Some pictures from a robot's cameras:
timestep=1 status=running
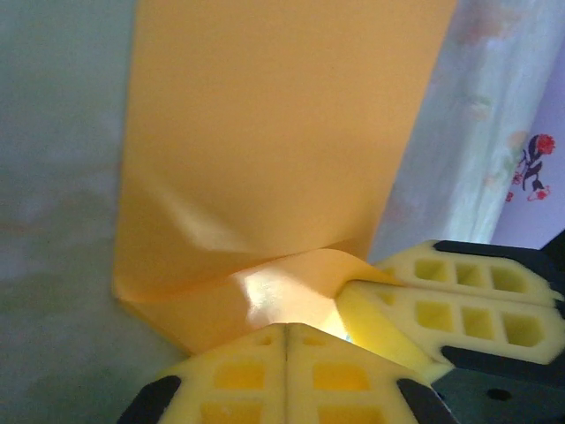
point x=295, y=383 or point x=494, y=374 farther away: Point x=494, y=374
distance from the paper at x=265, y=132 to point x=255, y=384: 2 inches
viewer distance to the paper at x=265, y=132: 3 inches
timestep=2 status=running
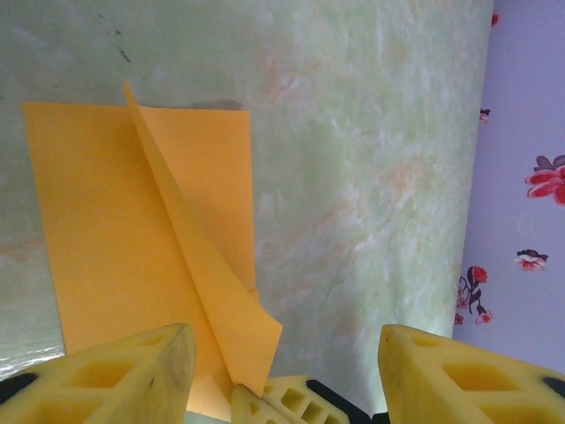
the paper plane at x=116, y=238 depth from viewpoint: 5 inches
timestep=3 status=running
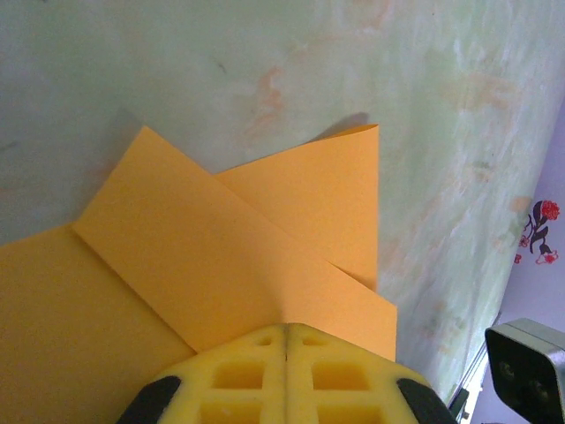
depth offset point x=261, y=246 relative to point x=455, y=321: -8 inches
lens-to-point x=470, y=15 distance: 5 inches
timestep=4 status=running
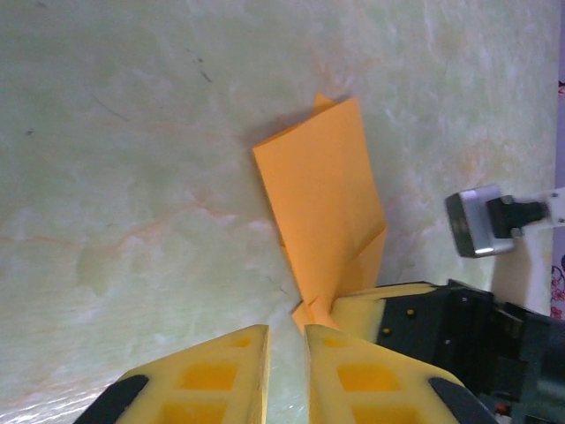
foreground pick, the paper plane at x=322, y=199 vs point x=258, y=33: Point x=258, y=33
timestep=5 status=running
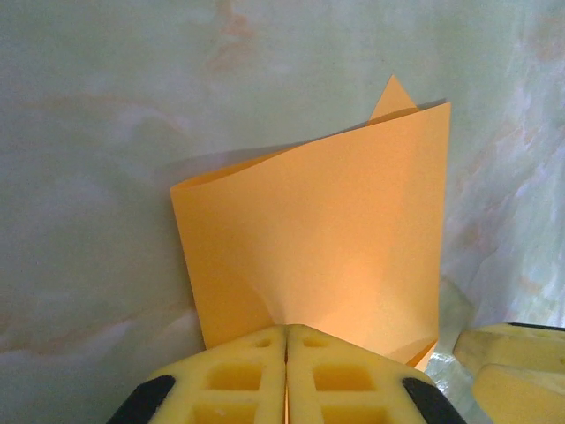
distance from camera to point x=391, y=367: 3 inches
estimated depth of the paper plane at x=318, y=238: 4 inches
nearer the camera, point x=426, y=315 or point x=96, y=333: Point x=96, y=333
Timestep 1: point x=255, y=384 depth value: 3 inches
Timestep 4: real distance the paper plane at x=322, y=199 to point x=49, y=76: 6 inches
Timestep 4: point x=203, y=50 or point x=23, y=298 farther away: Point x=203, y=50
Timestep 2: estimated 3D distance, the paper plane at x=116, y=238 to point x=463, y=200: 22 inches
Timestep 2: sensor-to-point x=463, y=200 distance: 22 inches
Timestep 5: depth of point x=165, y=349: 3 inches
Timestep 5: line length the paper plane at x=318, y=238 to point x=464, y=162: 3 inches
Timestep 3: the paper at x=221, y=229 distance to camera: 3 inches
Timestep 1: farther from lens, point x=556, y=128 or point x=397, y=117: Point x=556, y=128
